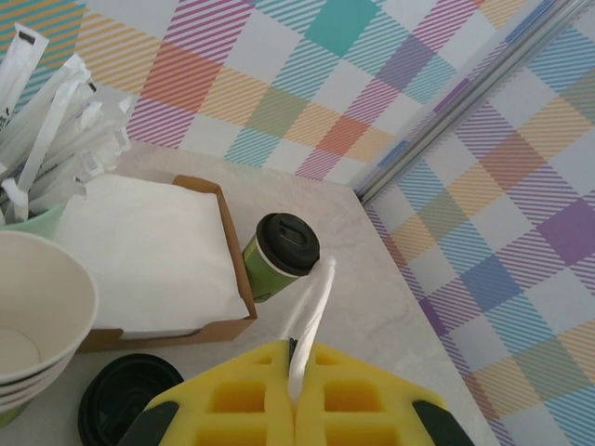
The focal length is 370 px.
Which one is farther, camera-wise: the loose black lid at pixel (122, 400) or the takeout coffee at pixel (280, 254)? the takeout coffee
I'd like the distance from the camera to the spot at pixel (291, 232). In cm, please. 44.2 centimetres
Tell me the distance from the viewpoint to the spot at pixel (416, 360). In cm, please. 63.1 centimetres
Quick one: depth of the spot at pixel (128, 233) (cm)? 40.1 centimetres
